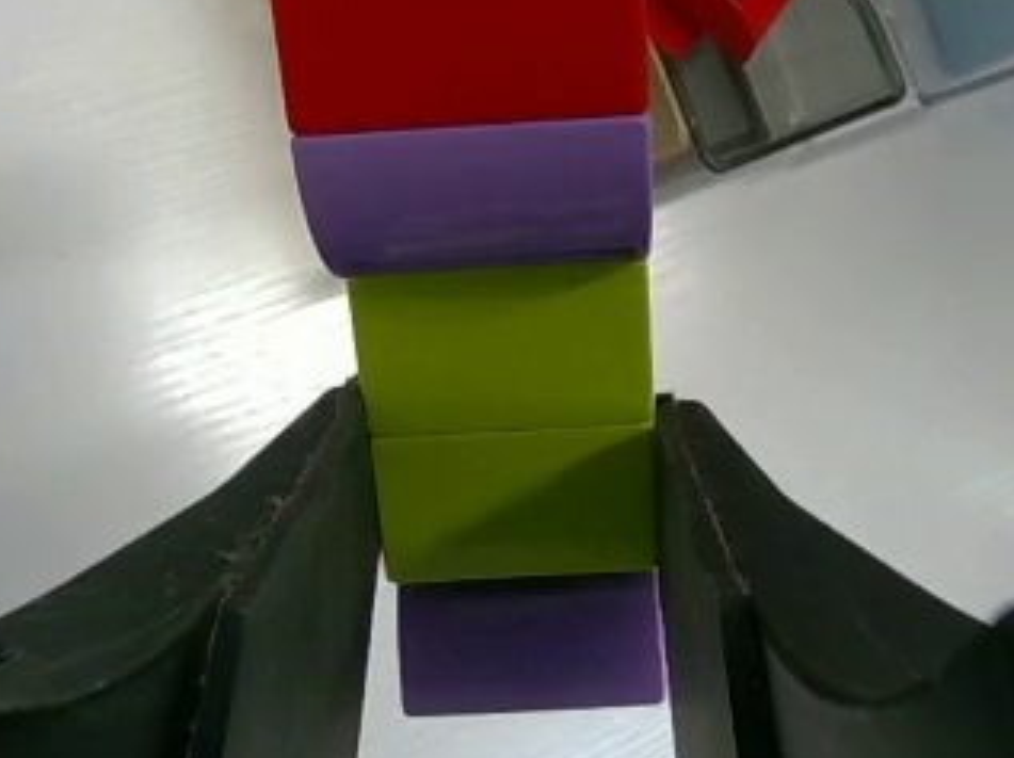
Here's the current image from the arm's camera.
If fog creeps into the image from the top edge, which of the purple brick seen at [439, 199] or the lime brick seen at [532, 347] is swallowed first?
the purple brick

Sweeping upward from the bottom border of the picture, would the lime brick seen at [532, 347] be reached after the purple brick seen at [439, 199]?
no

